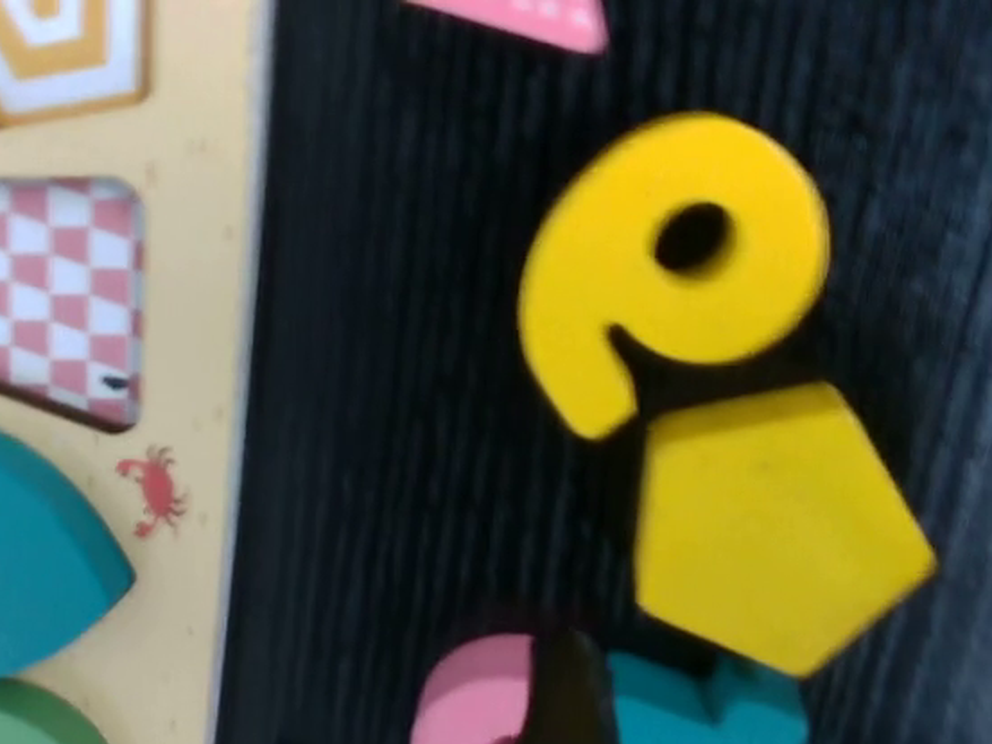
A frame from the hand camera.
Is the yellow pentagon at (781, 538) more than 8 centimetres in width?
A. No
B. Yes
A.
